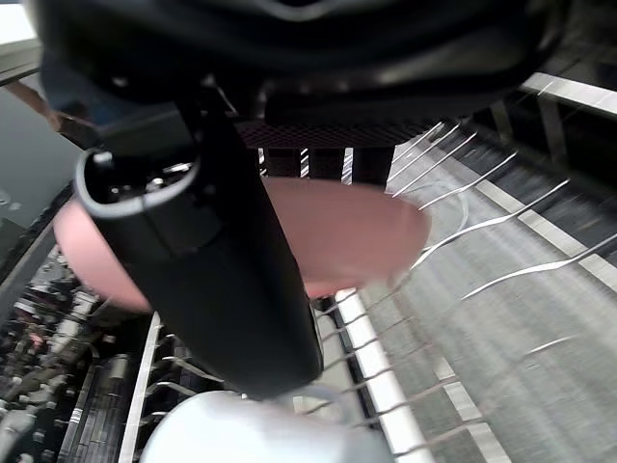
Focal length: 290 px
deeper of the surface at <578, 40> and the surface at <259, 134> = surface at <578, 40>
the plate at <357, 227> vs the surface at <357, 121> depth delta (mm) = 27
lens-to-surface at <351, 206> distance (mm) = 87
